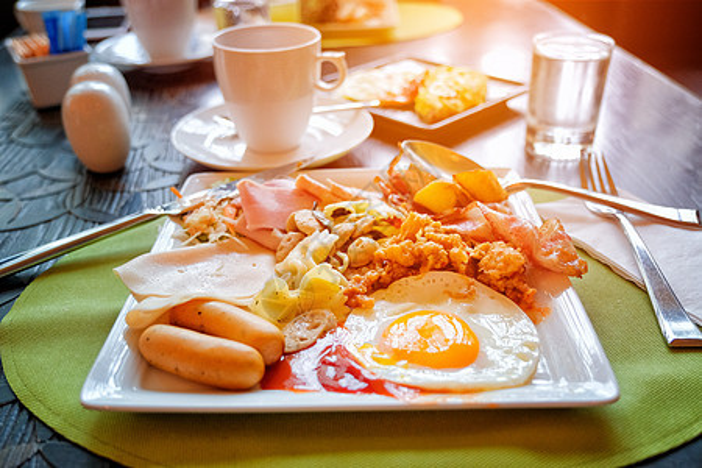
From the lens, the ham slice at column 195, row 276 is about 19.6 inches away.
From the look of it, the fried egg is 17.7 inches from the camera.
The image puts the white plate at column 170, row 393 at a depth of 16.4 inches.
